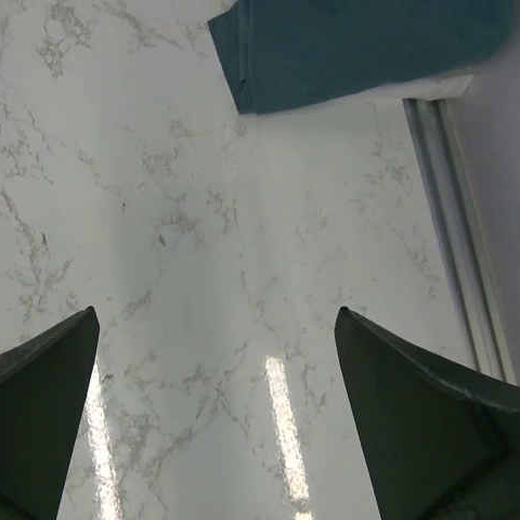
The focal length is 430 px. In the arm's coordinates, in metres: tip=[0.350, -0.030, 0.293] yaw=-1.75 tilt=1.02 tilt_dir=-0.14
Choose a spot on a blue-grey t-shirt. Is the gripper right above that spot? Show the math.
Blue-grey t-shirt: pixel (363, 49)
Spot straight below the gripper: (235, 324)
Offset right in the picture ≈ 0.123 m
Offset up in the picture ≈ 0.253 m
Picture right, in the arm's axes = (cos(yaw), sin(yaw)) = (cos(-1.75), sin(-1.75)) = (-0.178, -0.984)
Picture up, in the arm's axes = (-sin(yaw), cos(yaw)) = (0.984, -0.178)
Move = offset right · picture right + offset up · picture up = 0.123 · (-0.178, -0.984) + 0.253 · (0.984, -0.178) = (0.227, -0.166) m
Target = tip + move = (0.350, -0.030) + (0.227, -0.166) = (0.577, -0.196) m
Distance to move = √(0.227² + (-0.166)²) = 0.281 m
Lined up (within 0.02 m)? 0.281 ≥ 0.02, so no
